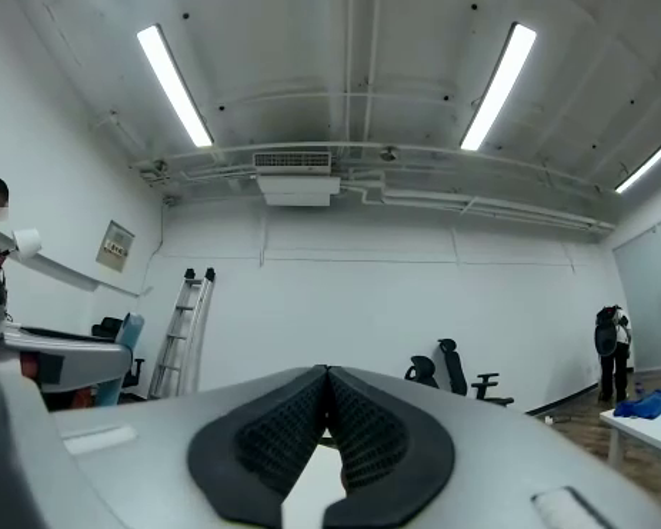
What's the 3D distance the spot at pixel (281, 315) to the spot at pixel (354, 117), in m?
9.61 metres
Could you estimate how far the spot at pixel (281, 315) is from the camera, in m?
9.84 metres
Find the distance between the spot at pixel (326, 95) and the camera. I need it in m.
7.43 metres
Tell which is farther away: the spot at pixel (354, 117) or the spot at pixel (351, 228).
the spot at pixel (351, 228)
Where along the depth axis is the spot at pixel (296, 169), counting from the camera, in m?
9.12 metres
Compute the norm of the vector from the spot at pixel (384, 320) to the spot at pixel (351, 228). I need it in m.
5.02 metres
